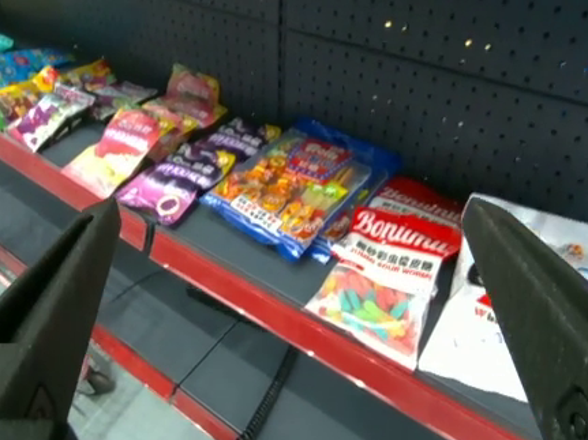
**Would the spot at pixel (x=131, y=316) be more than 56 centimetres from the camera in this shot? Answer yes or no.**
Yes

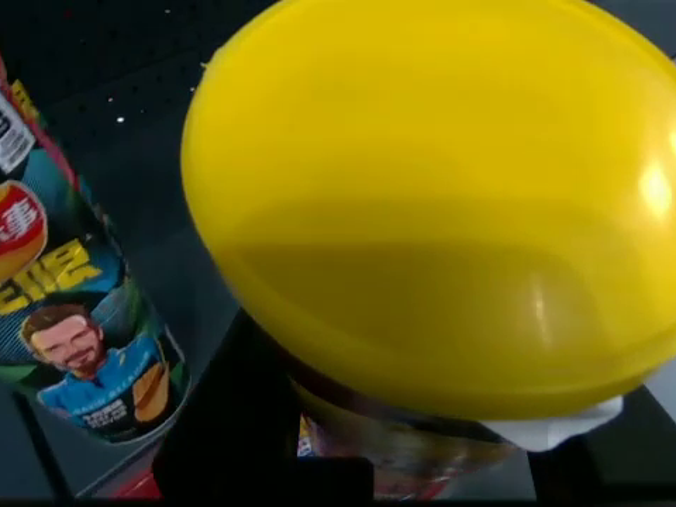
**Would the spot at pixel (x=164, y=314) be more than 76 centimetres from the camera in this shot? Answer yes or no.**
No

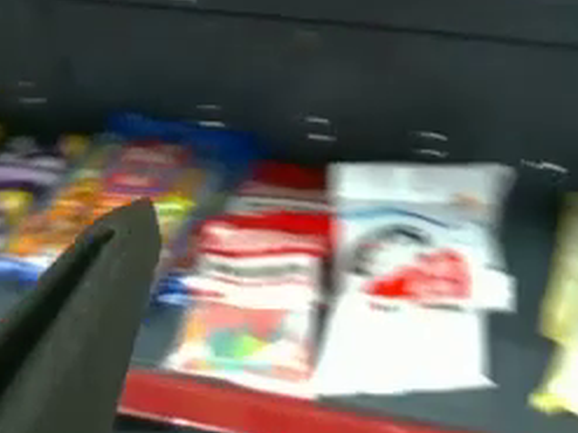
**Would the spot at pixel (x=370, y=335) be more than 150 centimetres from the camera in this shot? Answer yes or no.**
No

